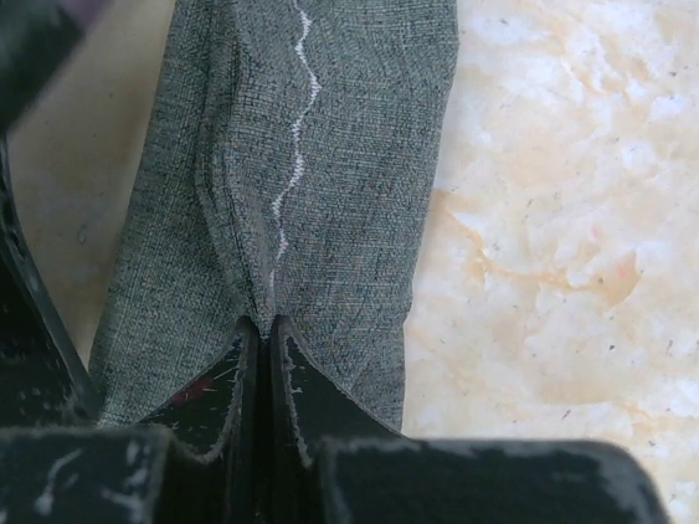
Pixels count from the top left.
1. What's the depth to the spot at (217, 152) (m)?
approximately 0.151 meters
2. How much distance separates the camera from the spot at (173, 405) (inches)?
approximately 3.3 inches
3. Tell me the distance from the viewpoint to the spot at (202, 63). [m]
approximately 0.159 meters
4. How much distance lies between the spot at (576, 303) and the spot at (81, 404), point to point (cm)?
approximately 16.6 centimeters
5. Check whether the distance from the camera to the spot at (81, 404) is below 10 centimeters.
no
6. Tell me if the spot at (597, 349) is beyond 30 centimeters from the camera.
no
